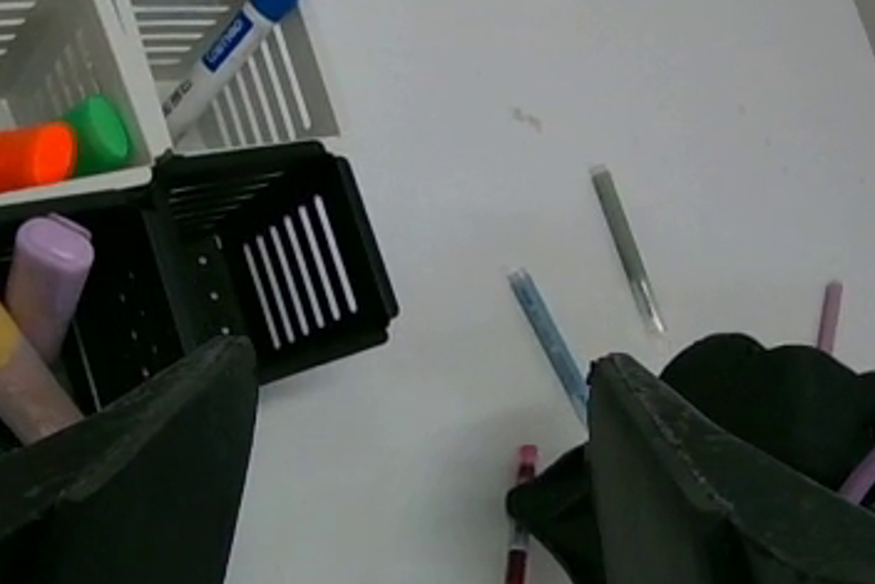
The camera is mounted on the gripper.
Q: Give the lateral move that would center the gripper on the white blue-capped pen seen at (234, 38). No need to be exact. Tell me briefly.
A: Probably 9 cm left.
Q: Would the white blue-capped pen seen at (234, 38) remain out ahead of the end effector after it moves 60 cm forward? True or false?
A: false
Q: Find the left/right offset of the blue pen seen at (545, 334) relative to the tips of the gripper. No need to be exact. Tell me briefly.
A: Close to 6 cm right.
